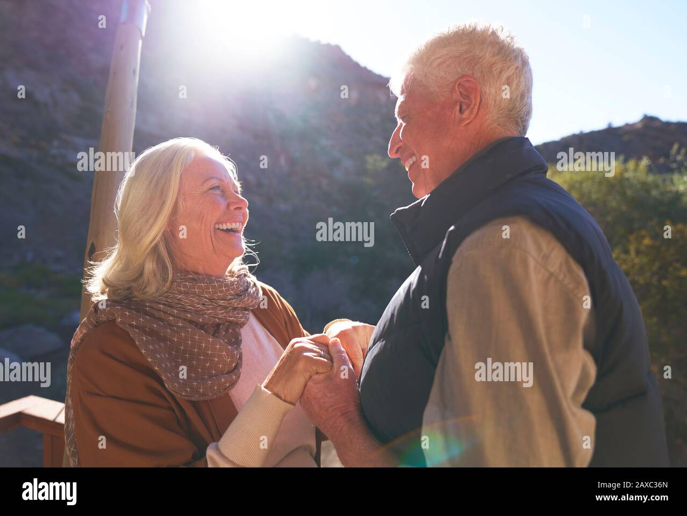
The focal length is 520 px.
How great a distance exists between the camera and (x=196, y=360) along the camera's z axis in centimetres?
184

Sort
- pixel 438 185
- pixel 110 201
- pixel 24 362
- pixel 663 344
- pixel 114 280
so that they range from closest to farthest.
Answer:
pixel 438 185, pixel 114 280, pixel 110 201, pixel 663 344, pixel 24 362

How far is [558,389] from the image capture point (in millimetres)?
961

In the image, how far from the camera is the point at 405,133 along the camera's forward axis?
1.53 meters

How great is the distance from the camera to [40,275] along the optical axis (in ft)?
45.6

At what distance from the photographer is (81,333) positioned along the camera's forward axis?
71.7 inches

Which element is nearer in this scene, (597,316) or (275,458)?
(597,316)

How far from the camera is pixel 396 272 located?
1099 centimetres

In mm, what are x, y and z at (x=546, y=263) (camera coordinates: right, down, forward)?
(404, 11, 1026)

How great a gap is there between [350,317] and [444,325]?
29.2ft

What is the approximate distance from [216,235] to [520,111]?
1290 millimetres

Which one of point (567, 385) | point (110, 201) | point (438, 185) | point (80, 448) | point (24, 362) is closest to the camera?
point (567, 385)

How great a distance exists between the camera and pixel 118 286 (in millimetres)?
2007

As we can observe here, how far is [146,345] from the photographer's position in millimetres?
1741

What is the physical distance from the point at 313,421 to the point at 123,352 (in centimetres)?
68

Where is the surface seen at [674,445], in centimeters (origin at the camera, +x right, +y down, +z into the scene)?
(374, 211, 582)

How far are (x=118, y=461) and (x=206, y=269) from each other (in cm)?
83

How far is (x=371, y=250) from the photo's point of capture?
11248 millimetres

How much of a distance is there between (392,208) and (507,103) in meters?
11.2

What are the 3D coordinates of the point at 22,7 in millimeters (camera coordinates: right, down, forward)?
(-14361, -11215, 23216)

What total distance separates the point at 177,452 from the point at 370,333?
816 mm
